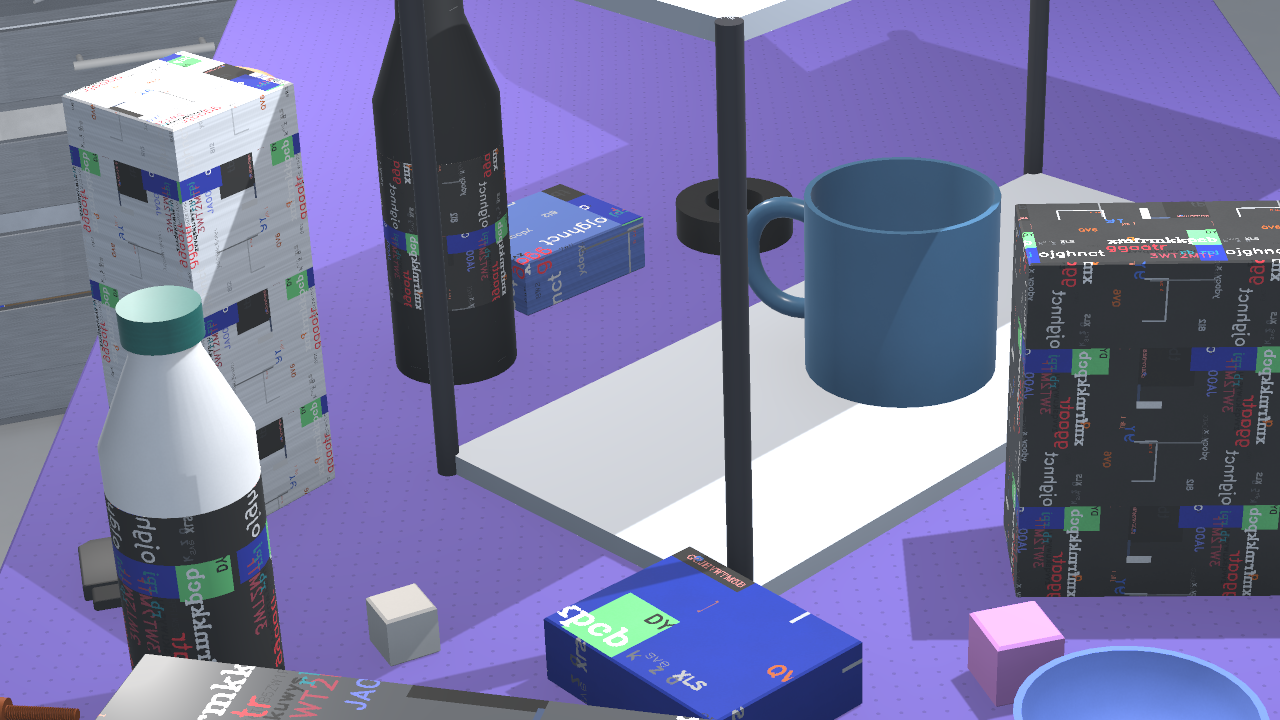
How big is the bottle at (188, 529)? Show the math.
Actual size ≈ 13.9 cm
Opposite edges: (157, 286), (205, 660)
Apparent size = √((205 − 157)² + (660 − 286)²) = 377 px
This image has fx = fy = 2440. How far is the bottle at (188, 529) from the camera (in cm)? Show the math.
Distance = focal length × actual size / apparent size = 2440 × 13.9 / 377 = 90.0 cm
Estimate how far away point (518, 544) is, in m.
1.04
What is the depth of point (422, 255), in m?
1.05
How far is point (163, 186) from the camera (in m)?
0.99
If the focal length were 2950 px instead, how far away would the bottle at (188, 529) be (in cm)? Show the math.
Distance = focal length × actual size / apparent size = 2950 × 13.9 / 377 = 108.8 cm
